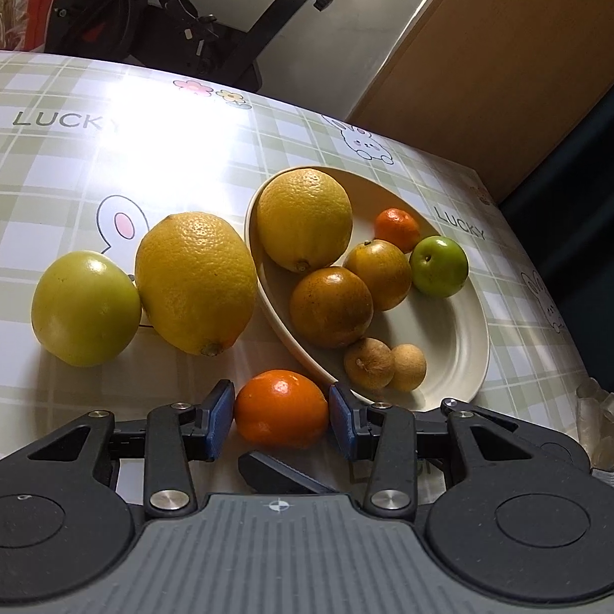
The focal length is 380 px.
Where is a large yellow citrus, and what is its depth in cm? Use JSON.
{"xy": [304, 218], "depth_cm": 19.1}
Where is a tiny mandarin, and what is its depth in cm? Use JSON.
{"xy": [397, 229], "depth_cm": 26.8}
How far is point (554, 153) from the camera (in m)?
0.48
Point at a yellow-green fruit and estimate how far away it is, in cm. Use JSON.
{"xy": [86, 308], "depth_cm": 12.4}
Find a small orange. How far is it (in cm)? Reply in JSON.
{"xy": [281, 409], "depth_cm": 13.6}
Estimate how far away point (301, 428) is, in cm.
13.7
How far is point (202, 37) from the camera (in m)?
0.63
